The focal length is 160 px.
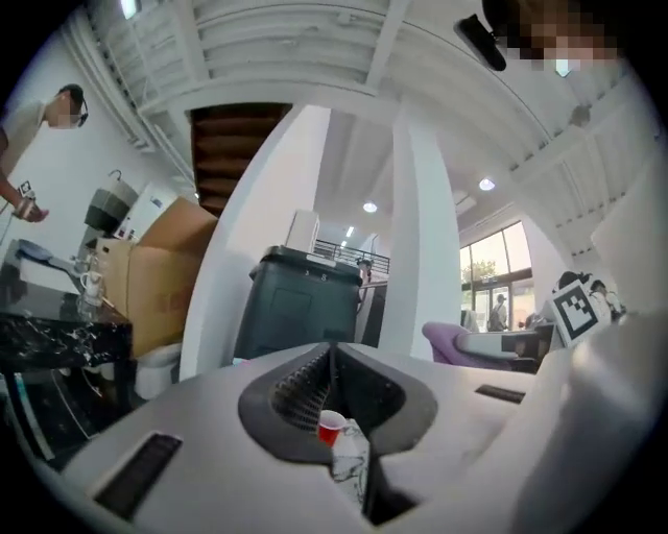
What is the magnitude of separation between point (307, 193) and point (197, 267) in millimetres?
2059

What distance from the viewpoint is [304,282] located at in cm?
67.9

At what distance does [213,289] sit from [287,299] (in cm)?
33.8

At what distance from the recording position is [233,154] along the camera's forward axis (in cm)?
150.1

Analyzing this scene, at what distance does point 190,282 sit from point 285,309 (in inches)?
21.36

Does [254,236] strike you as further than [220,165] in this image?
No

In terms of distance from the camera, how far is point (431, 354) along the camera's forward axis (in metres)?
0.416

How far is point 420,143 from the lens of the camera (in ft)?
2.239

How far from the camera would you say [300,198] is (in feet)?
6.240

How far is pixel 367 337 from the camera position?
909 mm

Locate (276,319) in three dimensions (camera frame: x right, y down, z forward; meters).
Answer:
(-0.233, 0.215, 0.614)

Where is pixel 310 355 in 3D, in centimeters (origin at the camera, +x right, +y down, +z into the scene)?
(-1.3, 5.4, 8.9)

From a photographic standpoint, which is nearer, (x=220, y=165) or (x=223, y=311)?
(x=223, y=311)

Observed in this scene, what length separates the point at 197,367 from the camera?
0.499 meters

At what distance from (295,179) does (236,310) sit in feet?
4.413

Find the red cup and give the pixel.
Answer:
(329, 425)

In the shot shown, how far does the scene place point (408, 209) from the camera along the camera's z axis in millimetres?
631

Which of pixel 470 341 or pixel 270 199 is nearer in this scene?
pixel 470 341
